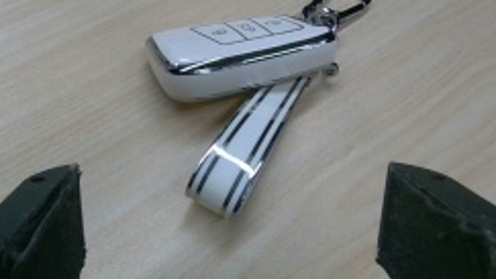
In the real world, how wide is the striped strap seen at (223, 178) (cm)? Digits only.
1.6
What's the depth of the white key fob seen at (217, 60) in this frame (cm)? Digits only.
15.1
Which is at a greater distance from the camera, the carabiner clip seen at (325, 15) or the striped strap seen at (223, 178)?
carabiner clip
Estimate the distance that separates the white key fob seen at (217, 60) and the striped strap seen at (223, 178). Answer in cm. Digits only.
4.3
